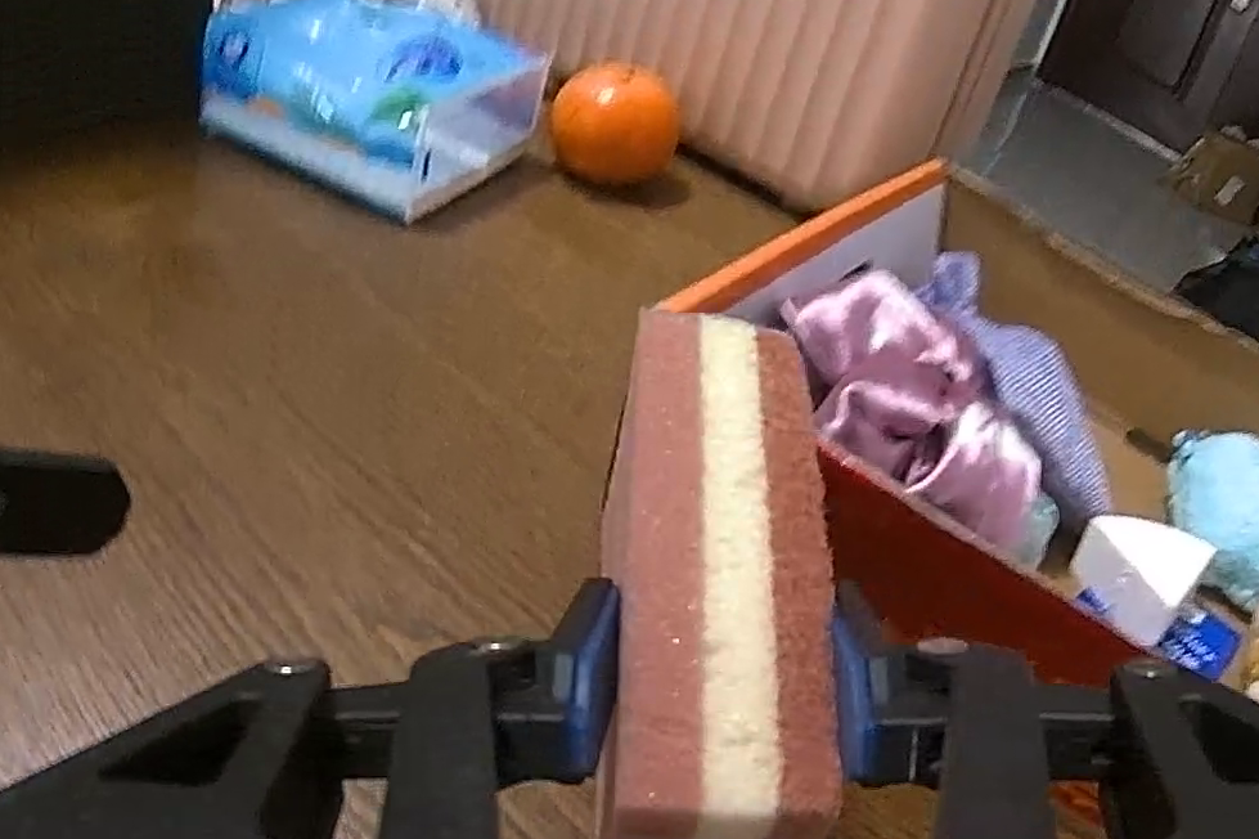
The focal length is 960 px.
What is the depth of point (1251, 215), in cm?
357.0
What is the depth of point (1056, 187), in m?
3.254
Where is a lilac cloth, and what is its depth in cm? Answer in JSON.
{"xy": [907, 403], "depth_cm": 22.5}
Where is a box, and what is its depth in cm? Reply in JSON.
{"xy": [1156, 368], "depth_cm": 38.9}
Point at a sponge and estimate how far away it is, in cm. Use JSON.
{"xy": [720, 757], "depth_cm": 10.6}
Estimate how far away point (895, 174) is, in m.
0.454
